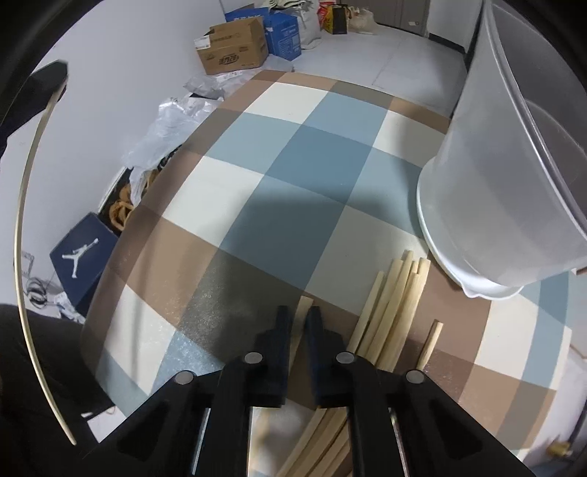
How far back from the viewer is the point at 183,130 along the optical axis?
576mm

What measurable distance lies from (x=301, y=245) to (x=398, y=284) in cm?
6.4

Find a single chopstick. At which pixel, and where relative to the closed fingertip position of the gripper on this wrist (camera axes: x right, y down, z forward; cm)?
(303, 306), offset (0.1, -0.7, -0.1)

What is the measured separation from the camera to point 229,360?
121 millimetres

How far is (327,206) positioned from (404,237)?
0.055 meters

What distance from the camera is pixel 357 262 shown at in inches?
5.26

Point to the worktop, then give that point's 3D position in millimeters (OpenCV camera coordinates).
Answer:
(305, 176), at (4, -56, 155)

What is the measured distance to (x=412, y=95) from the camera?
0.739m

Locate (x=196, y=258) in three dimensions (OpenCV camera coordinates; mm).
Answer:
(-71, 3, 143)

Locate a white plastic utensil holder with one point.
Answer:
(506, 184)

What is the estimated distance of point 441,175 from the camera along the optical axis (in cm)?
9.9

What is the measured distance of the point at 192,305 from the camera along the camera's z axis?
134mm

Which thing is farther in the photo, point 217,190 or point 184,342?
point 217,190

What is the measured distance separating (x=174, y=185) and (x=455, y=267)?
0.215 metres

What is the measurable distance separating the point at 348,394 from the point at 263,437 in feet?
0.276

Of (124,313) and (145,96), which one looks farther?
(145,96)

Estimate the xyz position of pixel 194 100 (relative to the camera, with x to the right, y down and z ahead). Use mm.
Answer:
(-428, -627, 689)

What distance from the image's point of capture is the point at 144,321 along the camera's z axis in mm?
132

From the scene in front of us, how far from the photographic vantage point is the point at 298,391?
0.113 metres
